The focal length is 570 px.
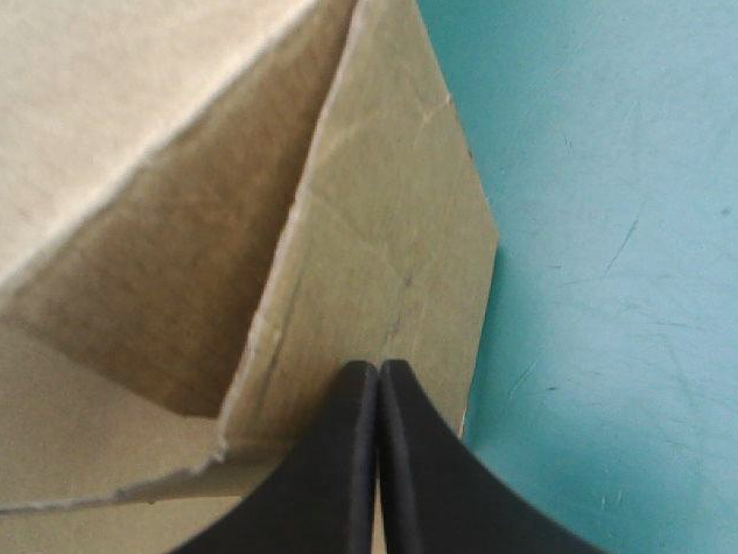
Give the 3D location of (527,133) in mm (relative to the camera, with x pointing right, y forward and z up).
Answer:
(80, 289, 72)

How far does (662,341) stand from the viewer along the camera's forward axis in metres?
0.244

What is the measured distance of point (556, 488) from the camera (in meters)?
0.243

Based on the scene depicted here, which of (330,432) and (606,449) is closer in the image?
(330,432)

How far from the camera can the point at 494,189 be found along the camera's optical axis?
0.287 metres

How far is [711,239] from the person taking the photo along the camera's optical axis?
0.248 metres

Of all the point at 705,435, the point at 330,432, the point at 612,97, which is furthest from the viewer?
the point at 612,97

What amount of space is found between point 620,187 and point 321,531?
24.5 cm

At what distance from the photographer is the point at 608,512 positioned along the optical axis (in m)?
0.235

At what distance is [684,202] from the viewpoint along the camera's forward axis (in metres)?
0.255

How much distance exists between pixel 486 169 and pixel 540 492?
15.1cm

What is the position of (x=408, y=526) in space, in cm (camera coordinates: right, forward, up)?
(0.5, 6.8, -2.8)

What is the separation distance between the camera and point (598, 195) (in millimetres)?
268

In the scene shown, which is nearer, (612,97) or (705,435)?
(705,435)

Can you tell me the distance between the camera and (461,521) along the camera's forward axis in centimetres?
6.8

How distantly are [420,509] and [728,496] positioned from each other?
8.15 inches

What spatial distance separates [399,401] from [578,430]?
0.173 m

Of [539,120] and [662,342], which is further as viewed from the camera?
[539,120]

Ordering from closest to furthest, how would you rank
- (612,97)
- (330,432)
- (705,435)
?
(330,432) < (705,435) < (612,97)

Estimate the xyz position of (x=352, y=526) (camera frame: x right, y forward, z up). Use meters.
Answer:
(-0.002, 0.067, -0.028)

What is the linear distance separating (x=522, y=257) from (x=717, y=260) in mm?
79

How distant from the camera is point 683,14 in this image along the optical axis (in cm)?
27.7

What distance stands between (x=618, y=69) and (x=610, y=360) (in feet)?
0.469
